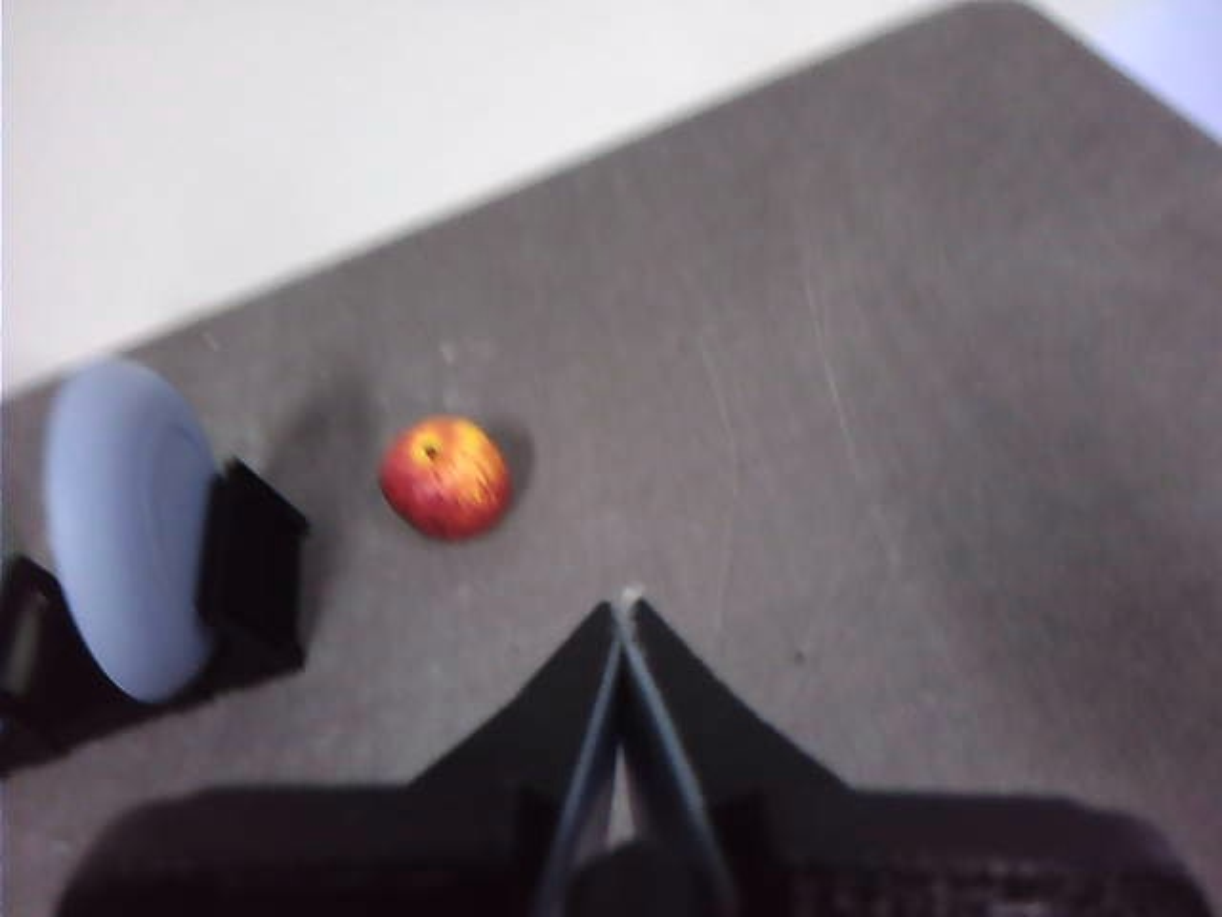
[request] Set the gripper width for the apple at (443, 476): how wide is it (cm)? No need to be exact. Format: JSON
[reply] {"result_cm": 8}
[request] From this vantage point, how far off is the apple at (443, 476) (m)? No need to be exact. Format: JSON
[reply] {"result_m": 0.50}
